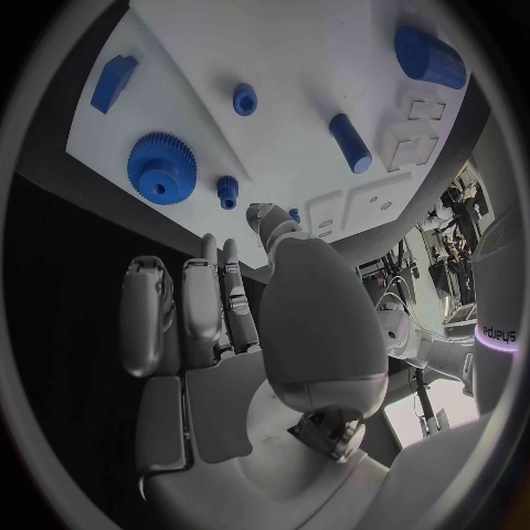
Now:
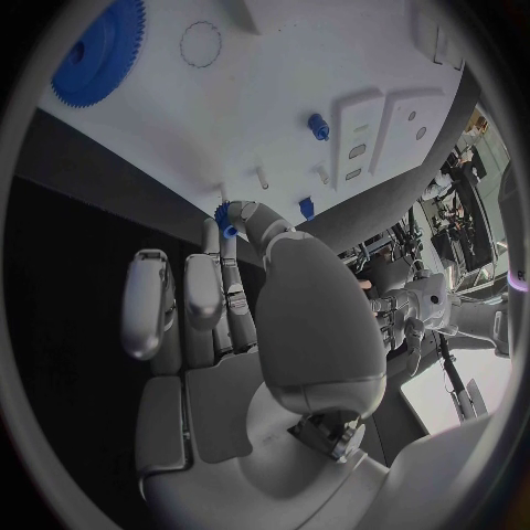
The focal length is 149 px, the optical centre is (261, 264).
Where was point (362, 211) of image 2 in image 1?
[343, 249]
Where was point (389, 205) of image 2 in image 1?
[370, 245]
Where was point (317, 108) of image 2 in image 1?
[294, 206]
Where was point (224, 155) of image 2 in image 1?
[236, 226]
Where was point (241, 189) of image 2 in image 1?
[245, 240]
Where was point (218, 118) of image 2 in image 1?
[234, 213]
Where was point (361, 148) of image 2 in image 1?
[329, 221]
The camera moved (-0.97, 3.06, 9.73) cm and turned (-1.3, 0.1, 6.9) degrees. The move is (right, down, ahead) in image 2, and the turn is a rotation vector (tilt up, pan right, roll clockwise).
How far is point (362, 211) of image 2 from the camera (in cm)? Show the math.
Same point in image 1: (343, 249)
Lens distortion: too large to triangulate
Estimated depth ≈ 30.4 cm
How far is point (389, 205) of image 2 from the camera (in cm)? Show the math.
Same point in image 1: (370, 245)
Lens distortion: too large to triangulate
Estimated depth ≈ 32.0 cm
